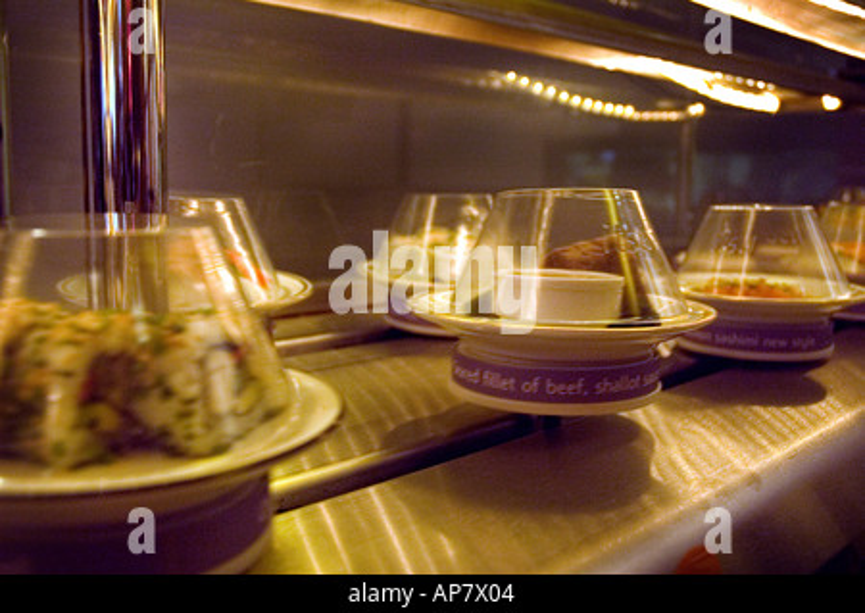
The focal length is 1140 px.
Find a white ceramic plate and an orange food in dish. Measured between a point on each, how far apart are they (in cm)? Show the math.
White ceramic plate: at (556, 329), depth ≈ 55.8 cm
Orange food in dish: at (750, 289), depth ≈ 77.2 cm
Gap in the image plane ≈ 15.6 cm
Depth gap = 77.2 - 55.8 = 21.4 cm
Total distance = √(gap in the image plane² + depth gap²) = √(15.6² + 21.4²) = 26.5 cm
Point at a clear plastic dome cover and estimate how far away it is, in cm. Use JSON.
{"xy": [569, 262], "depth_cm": 61.9}
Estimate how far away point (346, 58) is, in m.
1.00
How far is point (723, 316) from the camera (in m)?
0.76
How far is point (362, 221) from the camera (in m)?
1.04
